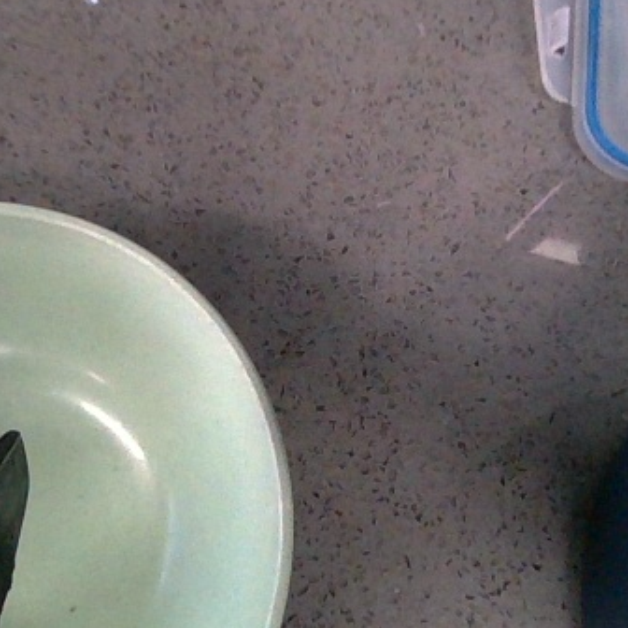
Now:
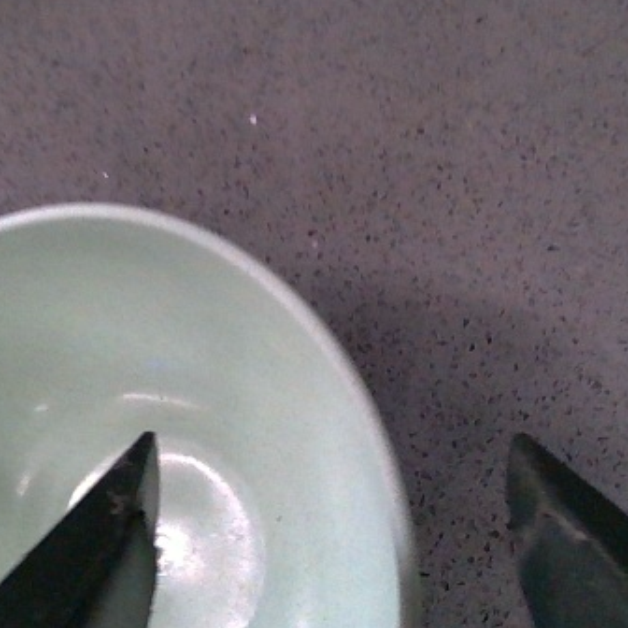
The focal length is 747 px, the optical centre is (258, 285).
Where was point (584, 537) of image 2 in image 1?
on the gripper
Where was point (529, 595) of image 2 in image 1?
on the gripper
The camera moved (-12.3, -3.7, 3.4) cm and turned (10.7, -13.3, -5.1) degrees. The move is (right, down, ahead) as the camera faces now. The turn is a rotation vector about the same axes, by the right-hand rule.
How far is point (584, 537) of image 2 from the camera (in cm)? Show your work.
Match in image 1: it moves with the camera, so can't triangulate
Depth ≈ 7.9 cm
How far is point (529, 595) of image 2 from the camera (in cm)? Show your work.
Match in image 1: it moves with the camera, so can't triangulate
Depth ≈ 9.2 cm
